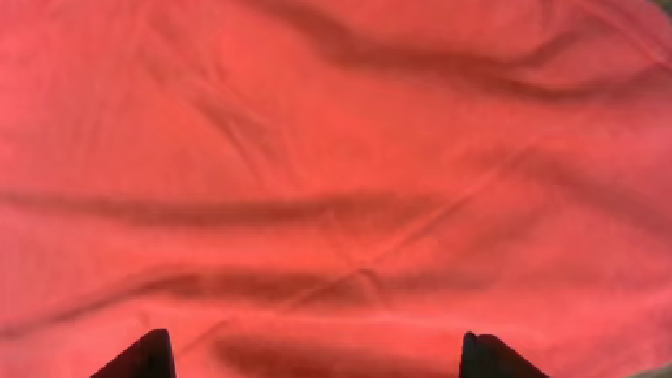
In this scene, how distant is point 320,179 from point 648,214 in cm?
14.0

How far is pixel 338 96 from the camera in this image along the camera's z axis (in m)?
0.246

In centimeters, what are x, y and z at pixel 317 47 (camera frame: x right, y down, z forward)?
(-0.9, -6.7, 24.5)

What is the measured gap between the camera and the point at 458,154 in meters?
0.231

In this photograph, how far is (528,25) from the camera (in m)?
0.211

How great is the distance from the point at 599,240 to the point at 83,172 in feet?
0.907

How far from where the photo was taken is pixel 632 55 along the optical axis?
0.656 ft

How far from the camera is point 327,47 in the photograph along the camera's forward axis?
243mm

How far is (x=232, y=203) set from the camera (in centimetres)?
27.7

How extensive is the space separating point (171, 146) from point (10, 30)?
13.5 centimetres

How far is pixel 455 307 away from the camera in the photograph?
244 millimetres

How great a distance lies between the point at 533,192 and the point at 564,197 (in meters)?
0.012

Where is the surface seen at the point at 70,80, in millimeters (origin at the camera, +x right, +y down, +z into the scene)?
(-155, -64, 302)

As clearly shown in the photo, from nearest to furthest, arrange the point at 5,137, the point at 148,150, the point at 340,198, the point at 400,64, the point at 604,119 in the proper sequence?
the point at 604,119 → the point at 400,64 → the point at 340,198 → the point at 148,150 → the point at 5,137

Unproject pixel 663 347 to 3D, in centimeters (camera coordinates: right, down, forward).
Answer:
(13.2, 6.4, 21.6)

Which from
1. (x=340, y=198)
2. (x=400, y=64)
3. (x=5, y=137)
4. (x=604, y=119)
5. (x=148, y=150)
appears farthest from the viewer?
(x=5, y=137)

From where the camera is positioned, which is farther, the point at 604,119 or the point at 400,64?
the point at 400,64

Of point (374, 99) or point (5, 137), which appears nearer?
point (374, 99)

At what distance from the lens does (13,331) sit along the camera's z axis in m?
0.359

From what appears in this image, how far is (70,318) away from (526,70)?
12.06 inches

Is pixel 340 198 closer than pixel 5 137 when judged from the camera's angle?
Yes

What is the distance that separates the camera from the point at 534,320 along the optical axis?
0.232 m

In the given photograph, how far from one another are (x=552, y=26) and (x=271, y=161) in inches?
5.56
